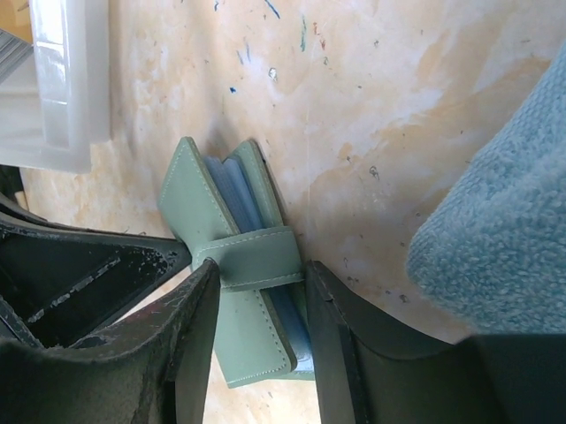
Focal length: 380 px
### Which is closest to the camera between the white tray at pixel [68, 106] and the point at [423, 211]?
point at [423, 211]

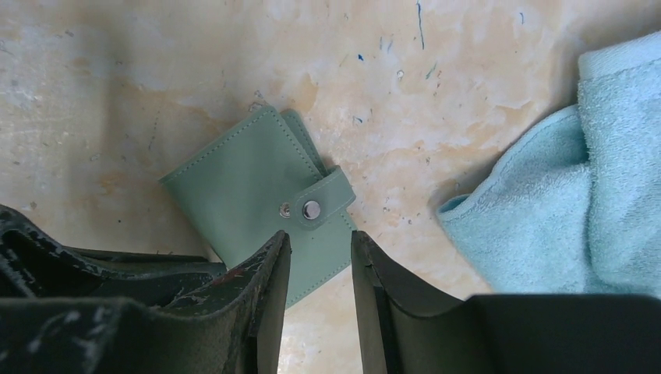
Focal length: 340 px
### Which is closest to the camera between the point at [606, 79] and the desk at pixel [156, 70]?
desk at pixel [156, 70]

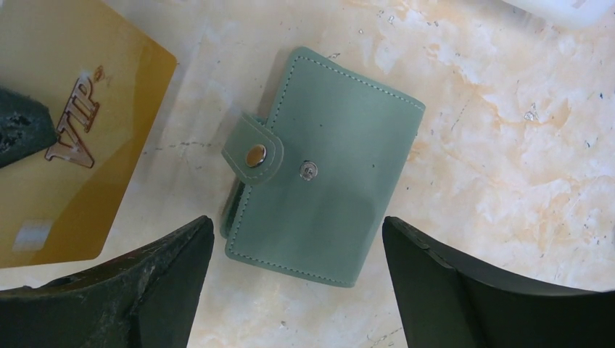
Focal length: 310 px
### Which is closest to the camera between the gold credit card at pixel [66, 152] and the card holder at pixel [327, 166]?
gold credit card

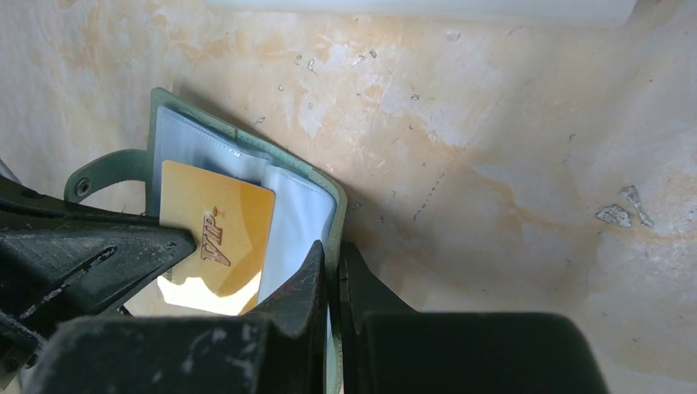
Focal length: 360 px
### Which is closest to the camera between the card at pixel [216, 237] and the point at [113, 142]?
card at pixel [216, 237]

